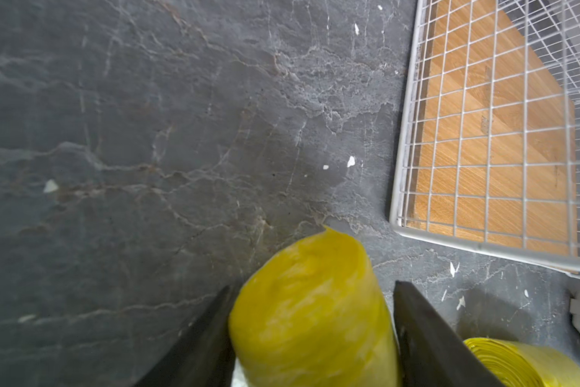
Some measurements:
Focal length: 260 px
> How far do the arm's fingertips sit from the yellow roll seen at (308, 318)? Tell me briefly.
roughly 2.5 cm
